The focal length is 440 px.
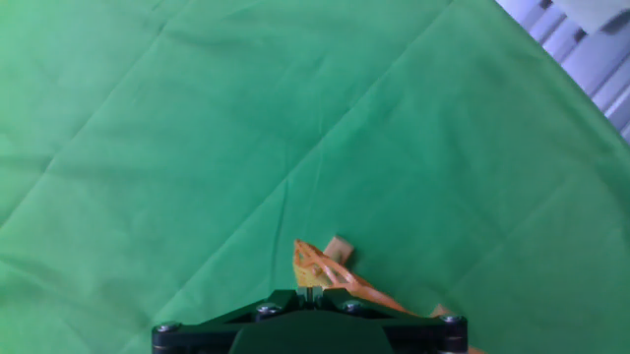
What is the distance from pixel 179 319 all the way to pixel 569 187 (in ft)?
1.269

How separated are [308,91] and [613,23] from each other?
0.869 ft

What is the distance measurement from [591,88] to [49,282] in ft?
1.805

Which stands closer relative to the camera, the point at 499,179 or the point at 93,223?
the point at 499,179

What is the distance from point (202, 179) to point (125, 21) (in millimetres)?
168

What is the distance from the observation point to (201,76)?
424mm

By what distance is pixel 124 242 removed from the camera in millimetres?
449

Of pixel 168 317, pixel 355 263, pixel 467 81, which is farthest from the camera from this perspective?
pixel 168 317

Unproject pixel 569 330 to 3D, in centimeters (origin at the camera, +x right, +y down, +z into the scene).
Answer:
(22.6, 14.2, 40.2)

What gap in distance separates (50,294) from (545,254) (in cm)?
48.9

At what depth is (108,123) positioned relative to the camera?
0.440m

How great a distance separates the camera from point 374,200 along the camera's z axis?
41.3 cm

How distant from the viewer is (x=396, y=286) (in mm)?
418

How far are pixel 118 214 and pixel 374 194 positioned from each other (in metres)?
0.255

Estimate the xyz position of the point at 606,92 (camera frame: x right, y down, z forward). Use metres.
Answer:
(0.245, -0.068, 0.379)

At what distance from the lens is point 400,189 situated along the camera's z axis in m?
0.409

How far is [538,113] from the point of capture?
0.387 metres

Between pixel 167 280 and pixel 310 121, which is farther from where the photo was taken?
pixel 167 280

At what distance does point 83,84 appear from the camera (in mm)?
440

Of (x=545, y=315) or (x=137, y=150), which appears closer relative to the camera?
(x=545, y=315)

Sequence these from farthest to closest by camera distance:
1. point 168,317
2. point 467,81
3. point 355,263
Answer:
point 168,317 → point 355,263 → point 467,81

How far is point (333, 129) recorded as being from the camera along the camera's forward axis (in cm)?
41.2

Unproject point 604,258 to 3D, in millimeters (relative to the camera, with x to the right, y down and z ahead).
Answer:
(252, 75, 392)
